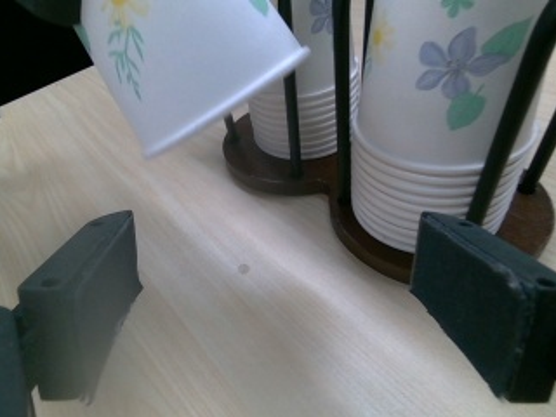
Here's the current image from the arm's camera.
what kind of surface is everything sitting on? It's a light wood-grain tabletop.
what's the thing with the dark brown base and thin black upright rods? It's a rack holding stacks of disposable cups.
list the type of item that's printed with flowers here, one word Cups
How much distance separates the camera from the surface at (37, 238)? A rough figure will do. 24 cm
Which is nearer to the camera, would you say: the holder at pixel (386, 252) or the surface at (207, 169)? the holder at pixel (386, 252)
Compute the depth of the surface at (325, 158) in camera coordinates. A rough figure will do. 24 cm
